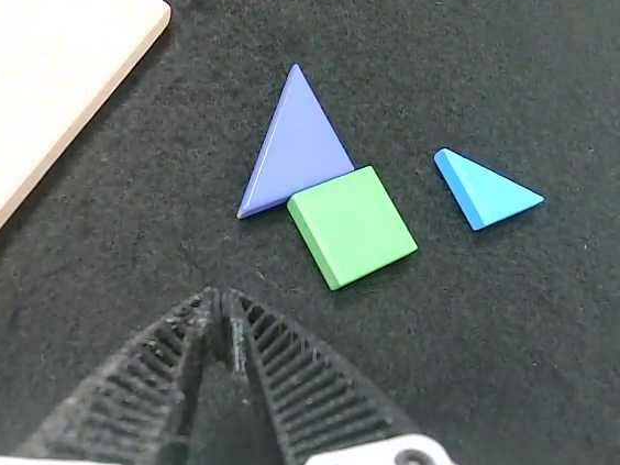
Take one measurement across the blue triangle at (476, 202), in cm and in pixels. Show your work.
Physical size ≈ 2.3 cm
Endpoints: (467, 221), (492, 171)
Apparent size = sqrt((492 - 467)^2 + (221 - 171)^2) = 56 px
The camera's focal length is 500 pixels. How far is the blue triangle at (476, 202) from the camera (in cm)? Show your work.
Depth = focal length * physical size / apparent size = 500 * 2.3 / 56 = 20.5 cm
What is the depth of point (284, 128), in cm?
18.1
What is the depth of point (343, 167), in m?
0.183
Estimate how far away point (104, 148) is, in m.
0.168
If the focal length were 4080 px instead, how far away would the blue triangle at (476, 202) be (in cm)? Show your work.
Depth = focal length * physical size / apparent size = 4080 * 2.3 / 56 = 167.6 cm
